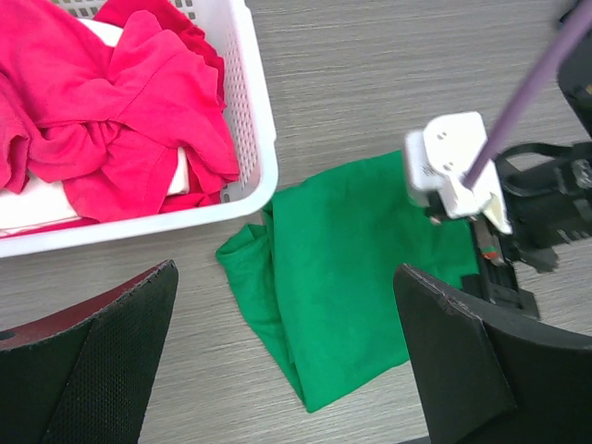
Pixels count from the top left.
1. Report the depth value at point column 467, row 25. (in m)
Roughly 0.491 m from the viewpoint.
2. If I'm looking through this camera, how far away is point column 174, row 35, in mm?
Roughly 334 mm from the viewpoint.
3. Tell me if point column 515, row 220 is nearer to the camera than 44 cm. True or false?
true
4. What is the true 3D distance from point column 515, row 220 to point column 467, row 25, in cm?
Best guess: 38.1 cm.
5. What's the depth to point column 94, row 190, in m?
I'd estimate 0.311 m.
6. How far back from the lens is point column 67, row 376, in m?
That's 0.075 m.
